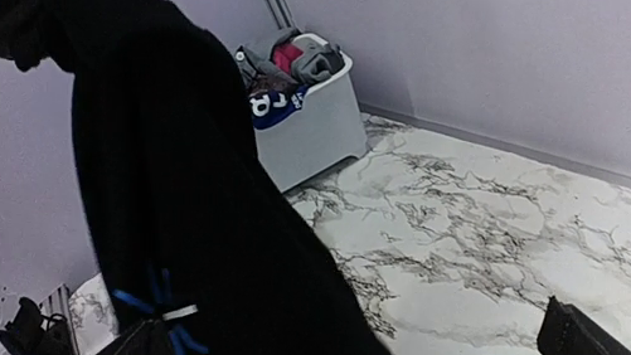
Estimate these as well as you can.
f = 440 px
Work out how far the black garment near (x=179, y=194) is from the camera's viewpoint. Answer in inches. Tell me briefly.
The depth is 6.2 inches.
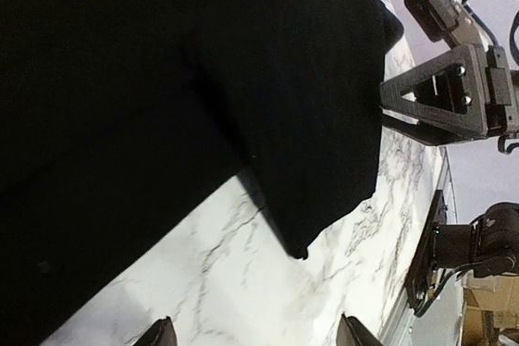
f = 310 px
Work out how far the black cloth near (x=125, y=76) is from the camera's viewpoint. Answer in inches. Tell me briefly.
The depth is 4.4 inches.
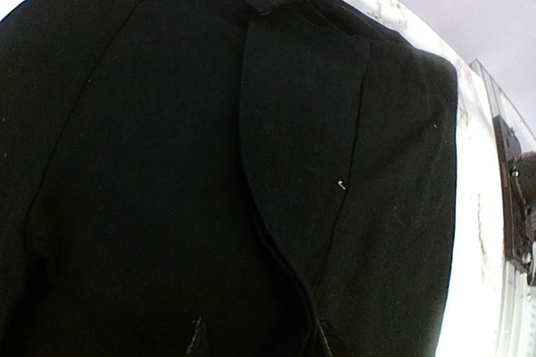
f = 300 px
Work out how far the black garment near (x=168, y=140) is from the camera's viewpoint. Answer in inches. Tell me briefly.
The depth is 4.7 inches.
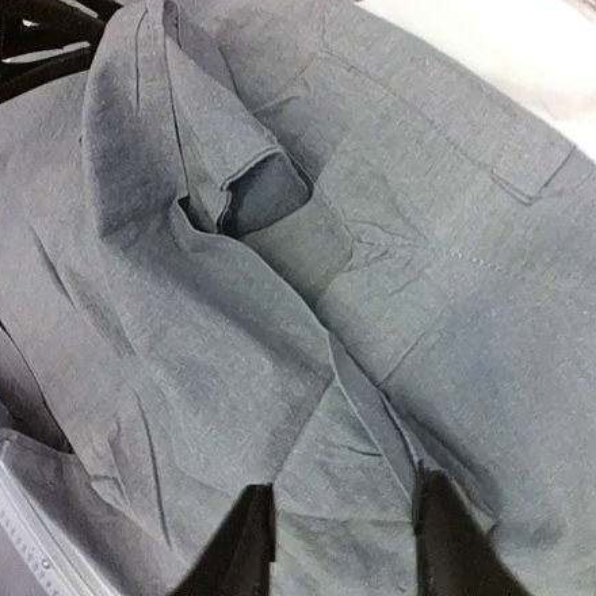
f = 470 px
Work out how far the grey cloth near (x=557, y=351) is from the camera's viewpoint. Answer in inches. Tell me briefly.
The depth is 6.6 inches.
